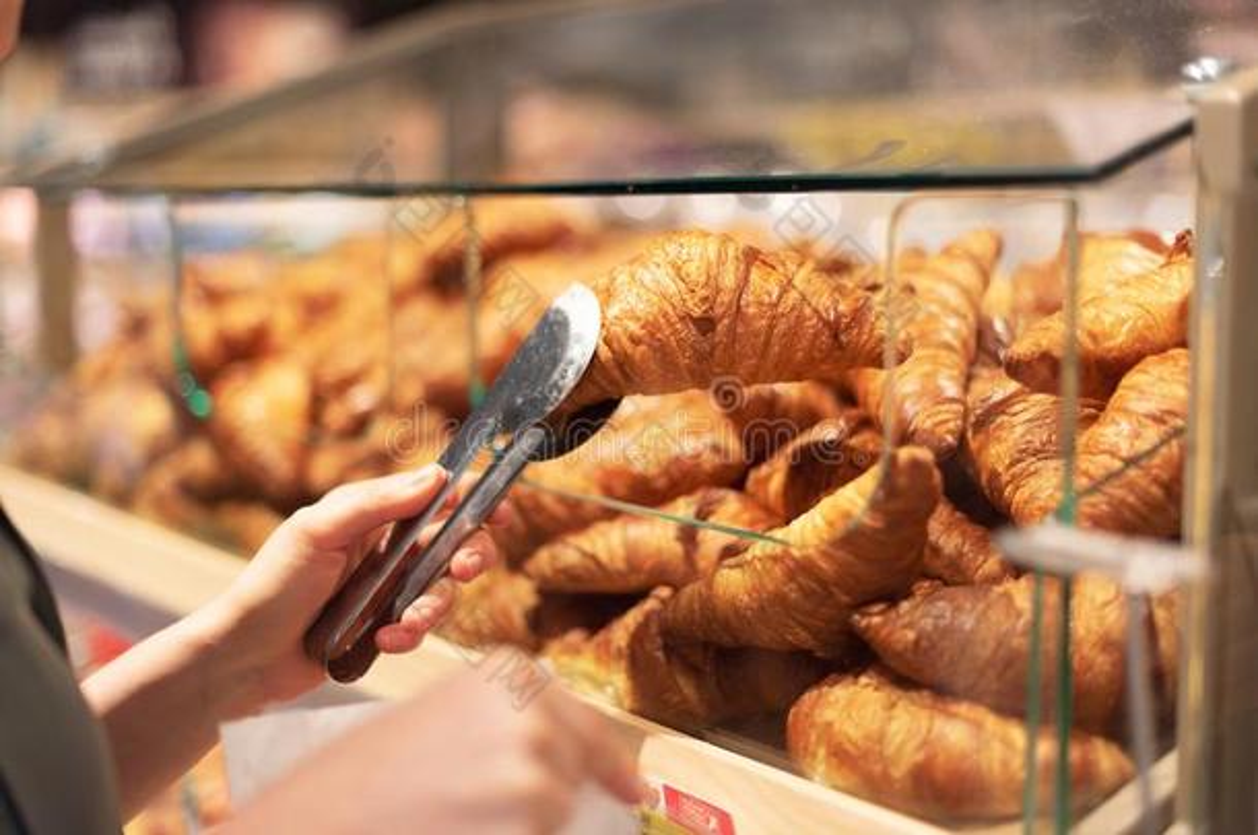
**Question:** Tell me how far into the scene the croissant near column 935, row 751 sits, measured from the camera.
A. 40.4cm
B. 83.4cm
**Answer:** B.

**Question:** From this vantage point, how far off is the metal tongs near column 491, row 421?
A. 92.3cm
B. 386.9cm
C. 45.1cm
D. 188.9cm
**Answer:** A.

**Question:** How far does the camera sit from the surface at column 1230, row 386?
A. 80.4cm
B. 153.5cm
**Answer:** A.

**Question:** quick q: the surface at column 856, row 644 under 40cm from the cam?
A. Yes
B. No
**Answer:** B.

